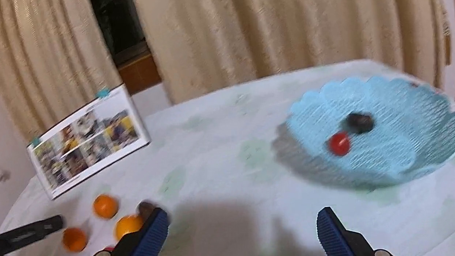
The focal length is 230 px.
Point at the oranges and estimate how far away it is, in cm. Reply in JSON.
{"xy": [106, 206], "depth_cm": 27.3}
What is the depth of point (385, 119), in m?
0.275
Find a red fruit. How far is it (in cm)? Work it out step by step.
Pixel: (339, 143)
Opposite edges: (336, 133), (342, 156)
Size in pixels = sqrt((342 - 336)^2 + (156 - 133)^2) = 24 px
Physical size ≈ 2.7 cm
Distance = focal length * physical size / size in pixels = 230 * 2.7 / 24 = 25.9 cm
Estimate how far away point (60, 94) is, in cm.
61.9
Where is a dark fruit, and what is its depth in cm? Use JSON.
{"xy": [360, 122], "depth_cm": 25.9}
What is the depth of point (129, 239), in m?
0.081
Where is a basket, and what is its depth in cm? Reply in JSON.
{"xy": [407, 149], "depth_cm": 22.0}
